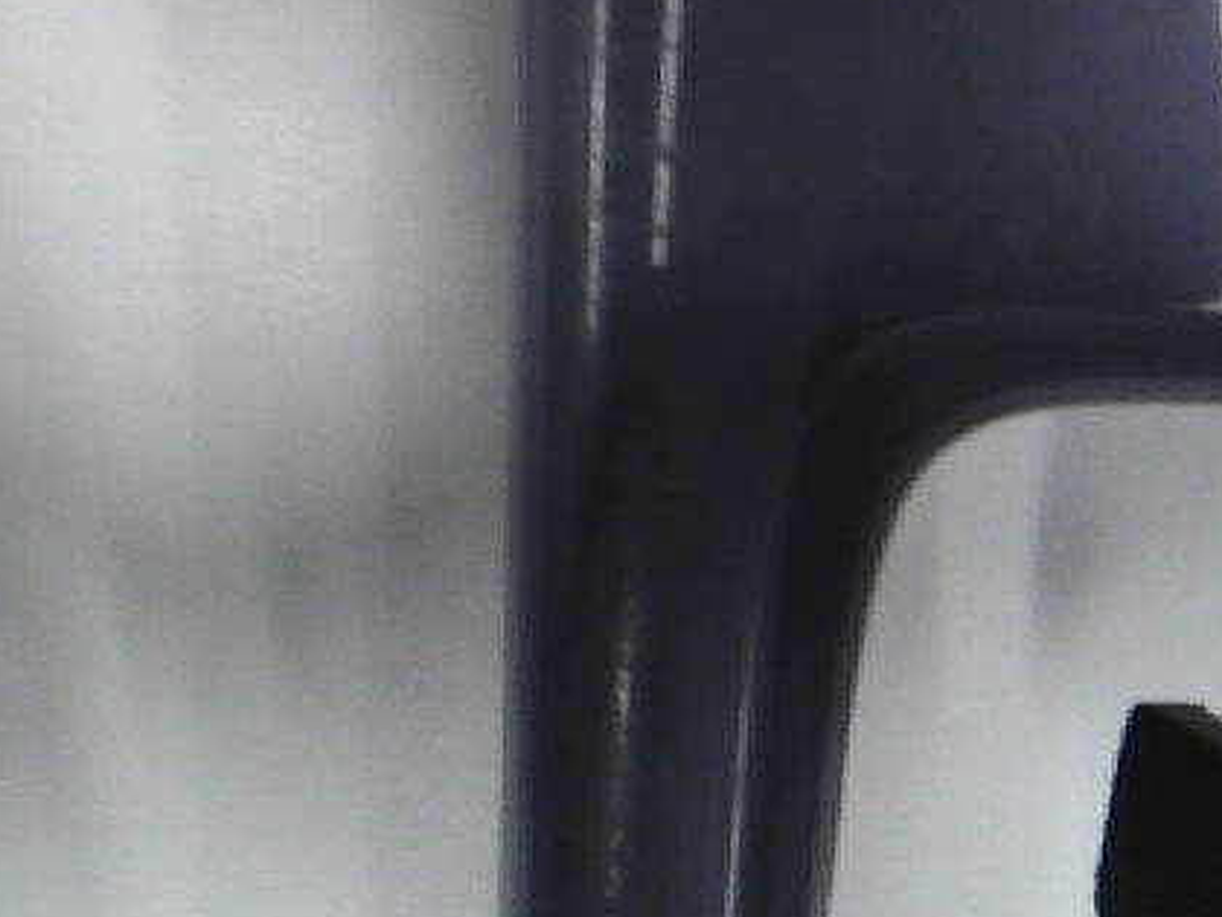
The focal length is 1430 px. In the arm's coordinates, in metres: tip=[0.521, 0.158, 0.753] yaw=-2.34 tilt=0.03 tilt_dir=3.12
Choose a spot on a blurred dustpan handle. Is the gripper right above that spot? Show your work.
Blurred dustpan handle: pixel (659, 676)
Spot straight below the gripper: (517, 595)
Offset right in the image ≈ 0.015 m
Offset up in the image ≈ -0.009 m
Image right, in the arm's axes = (cos(yaw), sin(yaw)) = (cos(-2.34), sin(-2.34)) = (-0.696, -0.718)
Image up, in the arm's axes = (-sin(yaw), cos(yaw)) = (0.718, -0.696)
Move = offset right × image right + offset up × image up = 0.015 × (-0.696, -0.718) + (-0.009) × (0.718, -0.696) = (-0.017, -0.005) m
Target = tip + move = (0.521, 0.158) + (-0.017, -0.005) = (0.504, 0.153) m
Distance to move = √((-0.017)² + (-0.005)²) = 0.018 m
Lined up (within 0.02 m)? 0.018 < 0.02, so yes
